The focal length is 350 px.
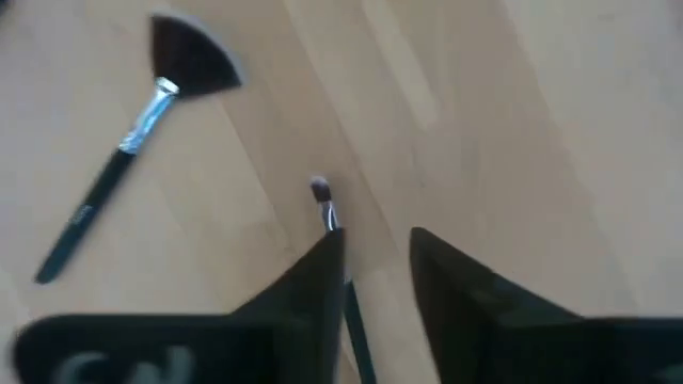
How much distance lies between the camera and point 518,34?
0.568ft

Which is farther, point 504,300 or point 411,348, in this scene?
point 411,348

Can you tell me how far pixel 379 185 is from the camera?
17.7 cm

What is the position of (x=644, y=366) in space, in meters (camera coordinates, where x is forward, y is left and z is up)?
(0.036, -0.031, -0.018)

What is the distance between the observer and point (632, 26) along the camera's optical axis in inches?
6.82

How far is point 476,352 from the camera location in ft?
0.215

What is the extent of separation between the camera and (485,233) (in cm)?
17.9

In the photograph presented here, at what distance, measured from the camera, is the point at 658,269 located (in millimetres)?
181

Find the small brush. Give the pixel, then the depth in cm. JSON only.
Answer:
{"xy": [324, 208], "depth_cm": 17.7}

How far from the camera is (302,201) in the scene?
0.177 meters

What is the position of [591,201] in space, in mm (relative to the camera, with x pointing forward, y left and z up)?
(179, -130, -4)

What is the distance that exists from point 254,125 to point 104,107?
7.7 cm

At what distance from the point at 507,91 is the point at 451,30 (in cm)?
4.2

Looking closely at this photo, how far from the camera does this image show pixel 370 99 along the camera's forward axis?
174 mm

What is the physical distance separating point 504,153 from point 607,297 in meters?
0.096

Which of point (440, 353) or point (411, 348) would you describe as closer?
point (440, 353)

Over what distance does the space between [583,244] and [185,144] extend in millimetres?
212

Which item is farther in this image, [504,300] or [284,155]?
[284,155]
